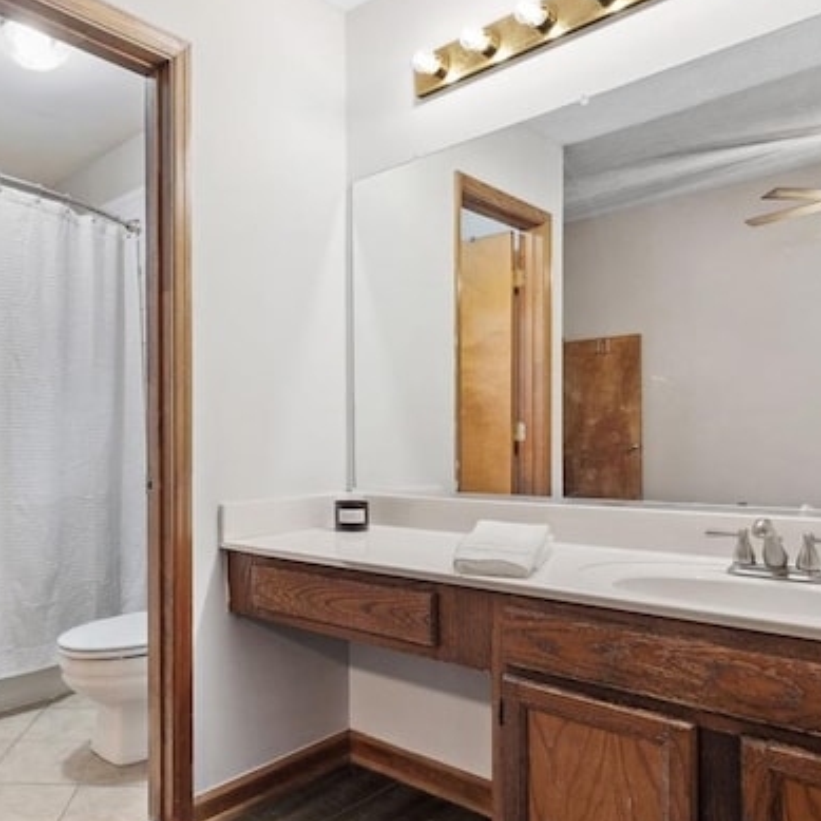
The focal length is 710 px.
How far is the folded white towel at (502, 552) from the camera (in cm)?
143.9
